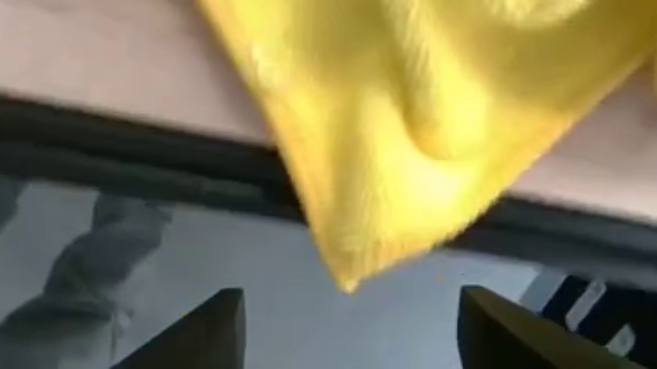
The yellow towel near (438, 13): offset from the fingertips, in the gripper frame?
Right by 1.5 centimeters, then up by 5.2 centimeters, then forward by 2.0 centimeters.
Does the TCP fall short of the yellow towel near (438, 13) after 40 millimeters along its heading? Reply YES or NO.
NO.
